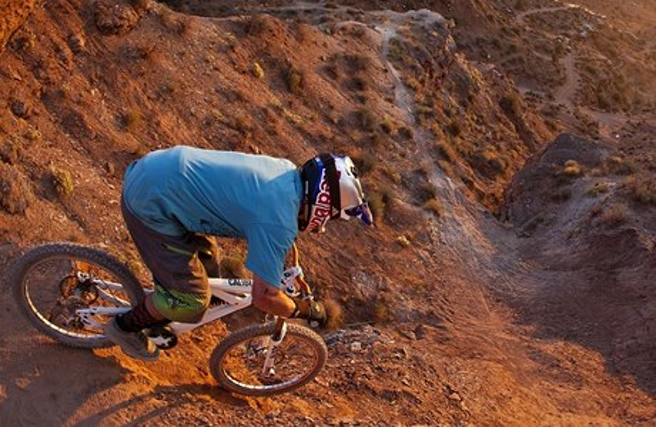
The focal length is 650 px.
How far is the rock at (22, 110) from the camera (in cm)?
958.6
